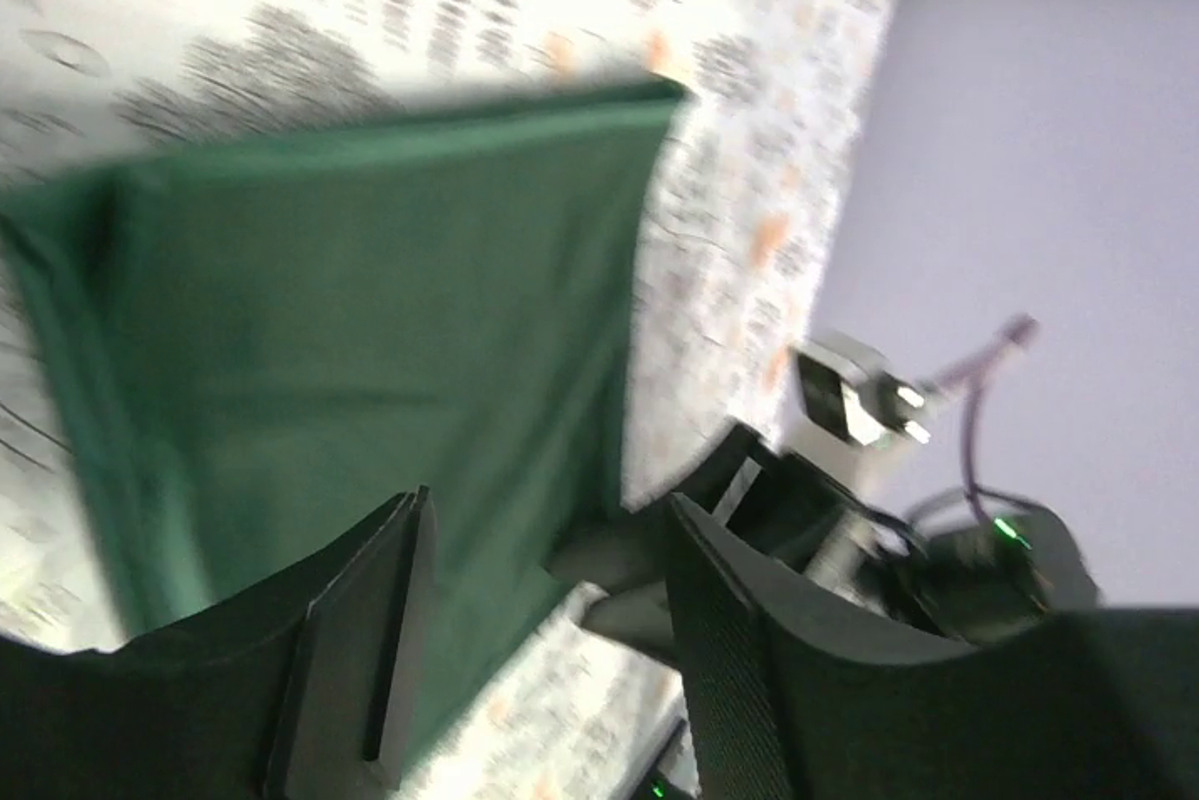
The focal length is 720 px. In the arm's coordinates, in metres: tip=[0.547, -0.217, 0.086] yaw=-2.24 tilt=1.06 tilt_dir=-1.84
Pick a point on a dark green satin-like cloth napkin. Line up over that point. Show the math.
Dark green satin-like cloth napkin: at (328, 303)
Where the gripper would land: (308, 409)
Gap right in the image ≈ 0.011 m
Gap up in the image ≈ 0.025 m
Image right, in the arm's axes = (cos(yaw), sin(yaw)) = (cos(-2.24), sin(-2.24)) = (-0.620, -0.784)
Image up, in the arm's axes = (-sin(yaw), cos(yaw)) = (0.784, -0.620)
Move = gap right × image right + gap up × image up = 0.011 × (-0.620, -0.784) + 0.025 × (0.784, -0.620) = (0.013, -0.024) m
New position = tip + move = (0.547, -0.217) + (0.013, -0.024) = (0.560, -0.241) m
Distance to move = √(0.013² + (-0.024)²) = 0.027 m
Lined up before the move (within 0.02 m)? 0.027 ≥ 0.02, so no
